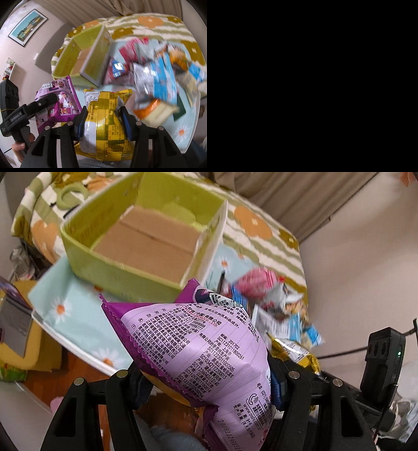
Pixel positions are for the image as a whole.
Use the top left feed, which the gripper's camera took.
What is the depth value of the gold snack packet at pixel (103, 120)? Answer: 0.086m
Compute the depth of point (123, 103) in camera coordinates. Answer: 0.119m
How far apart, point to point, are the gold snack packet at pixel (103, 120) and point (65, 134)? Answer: 0.045m
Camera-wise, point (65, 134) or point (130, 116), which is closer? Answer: Point (65, 134)
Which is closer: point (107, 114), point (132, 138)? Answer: Point (132, 138)
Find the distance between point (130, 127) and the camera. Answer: 0.071m
